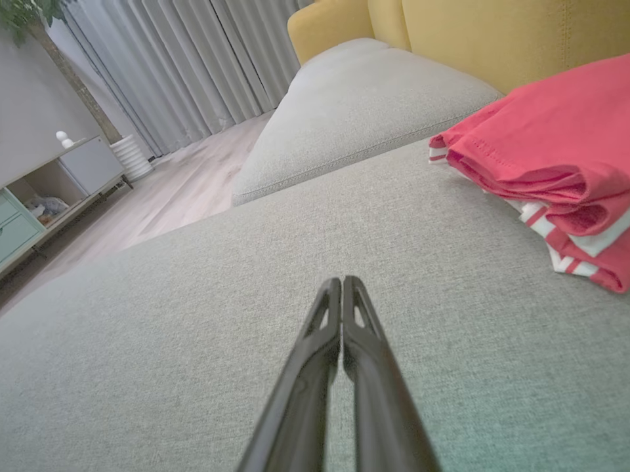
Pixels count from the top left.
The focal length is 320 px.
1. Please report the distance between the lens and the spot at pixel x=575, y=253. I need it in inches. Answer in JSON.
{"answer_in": 5.9}
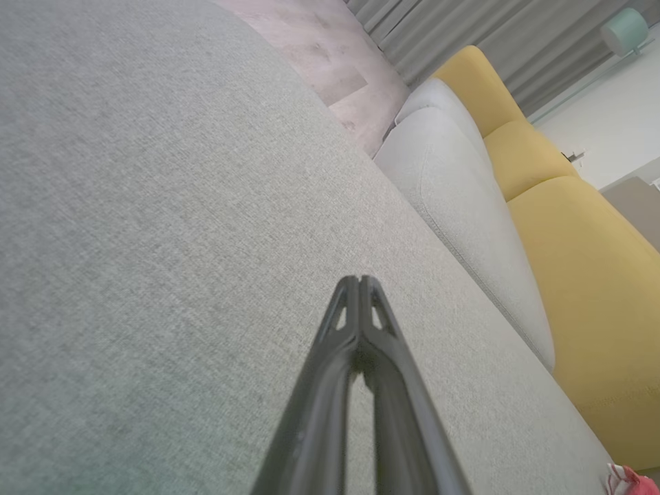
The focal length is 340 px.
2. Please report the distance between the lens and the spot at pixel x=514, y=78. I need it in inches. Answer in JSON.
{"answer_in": 120.1}
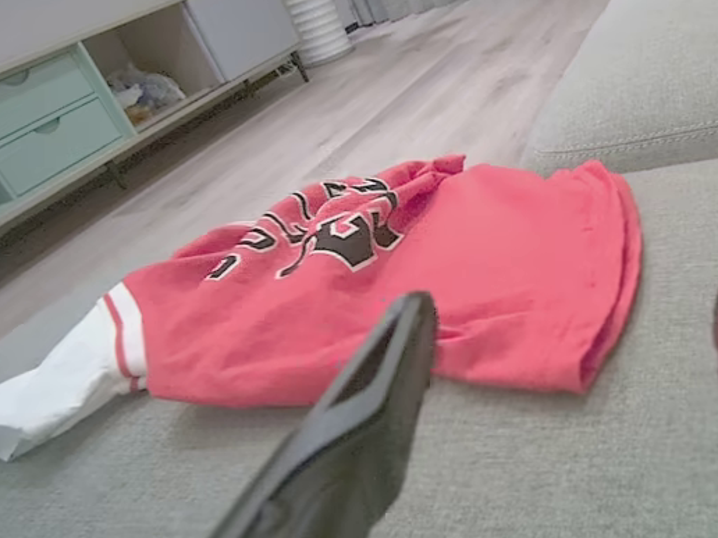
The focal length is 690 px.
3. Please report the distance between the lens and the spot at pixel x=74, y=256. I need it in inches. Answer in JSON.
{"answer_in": 85.1}
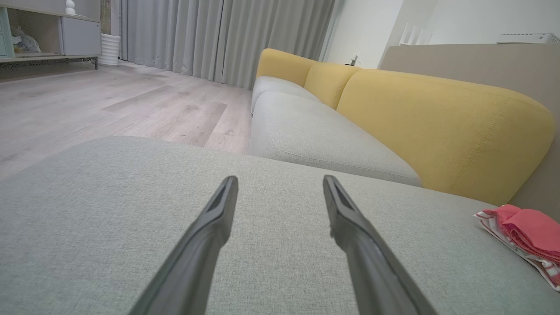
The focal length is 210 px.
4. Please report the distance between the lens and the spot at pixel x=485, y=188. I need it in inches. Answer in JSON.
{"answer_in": 26.1}
